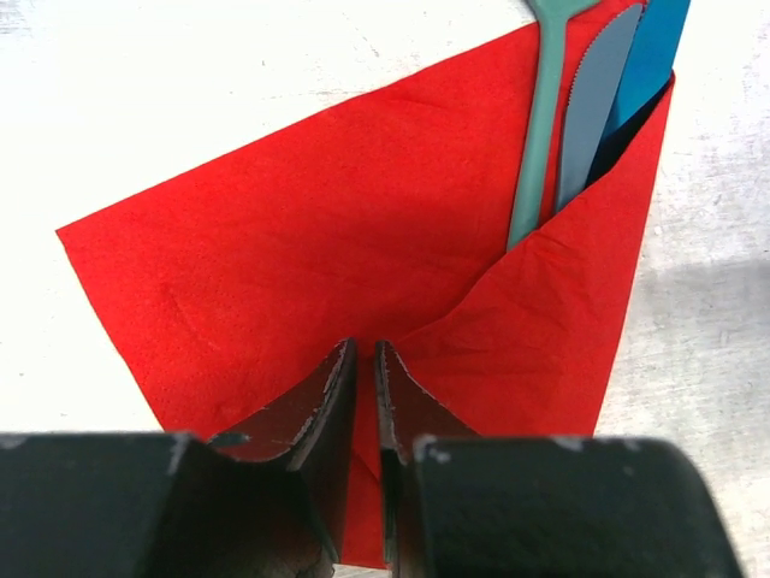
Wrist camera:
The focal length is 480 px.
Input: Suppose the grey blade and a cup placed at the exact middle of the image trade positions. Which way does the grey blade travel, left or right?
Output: Left.
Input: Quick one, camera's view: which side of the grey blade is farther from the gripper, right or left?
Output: Right.
